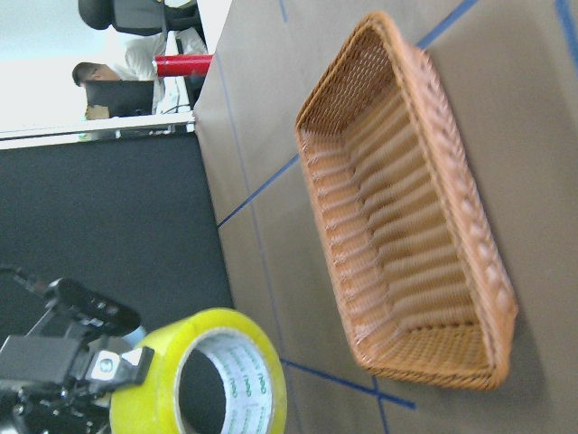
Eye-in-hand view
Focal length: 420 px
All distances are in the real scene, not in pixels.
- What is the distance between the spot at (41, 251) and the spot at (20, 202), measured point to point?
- About 0.16 meters, straight-line.
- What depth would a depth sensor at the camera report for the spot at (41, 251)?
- 1.25 meters or so.
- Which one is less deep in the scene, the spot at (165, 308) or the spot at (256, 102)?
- The spot at (256, 102) sits closer.
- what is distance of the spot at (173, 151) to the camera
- Maybe 1.45 meters.
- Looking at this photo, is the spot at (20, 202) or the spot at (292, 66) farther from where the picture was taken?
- The spot at (20, 202) is the farther one.
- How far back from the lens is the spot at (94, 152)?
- Roughly 1.36 meters from the viewpoint.
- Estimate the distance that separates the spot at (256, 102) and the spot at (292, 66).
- roughly 0.19 meters
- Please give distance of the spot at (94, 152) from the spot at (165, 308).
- ~0.56 meters
